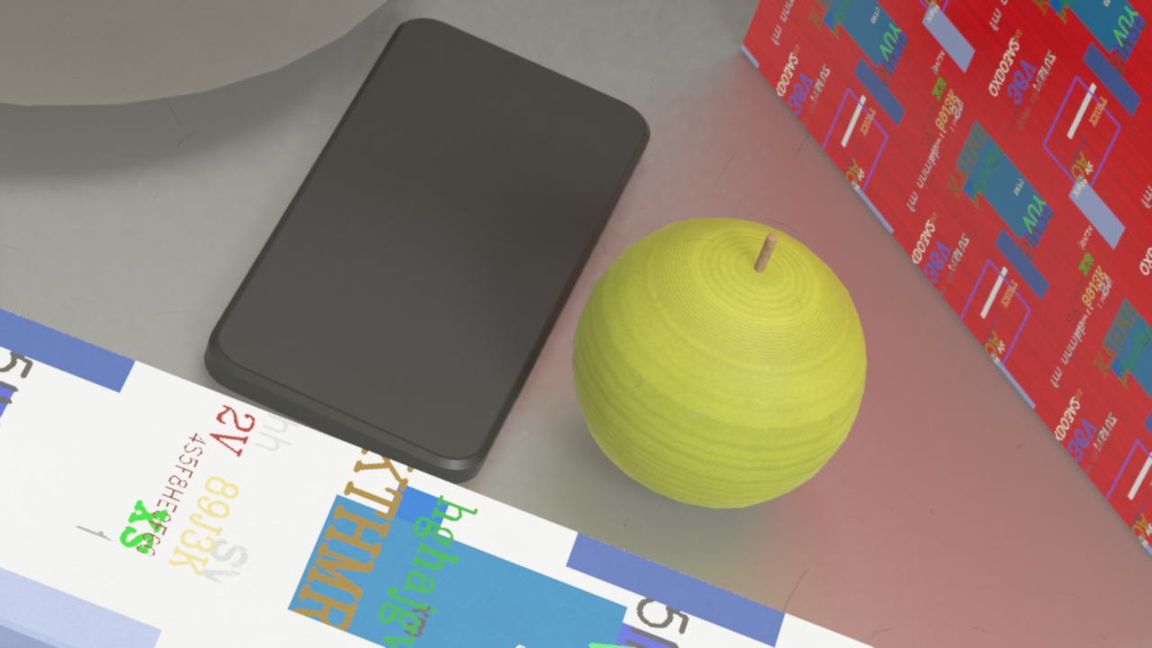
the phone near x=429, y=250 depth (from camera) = 103.7 cm.
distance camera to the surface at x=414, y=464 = 99.4 cm.
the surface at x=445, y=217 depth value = 104.7 cm.
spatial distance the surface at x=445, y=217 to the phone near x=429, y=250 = 1.3 cm.
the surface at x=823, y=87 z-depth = 110.7 cm.
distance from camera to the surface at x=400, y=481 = 77.4 cm.
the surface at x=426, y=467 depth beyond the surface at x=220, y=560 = 24.3 cm.
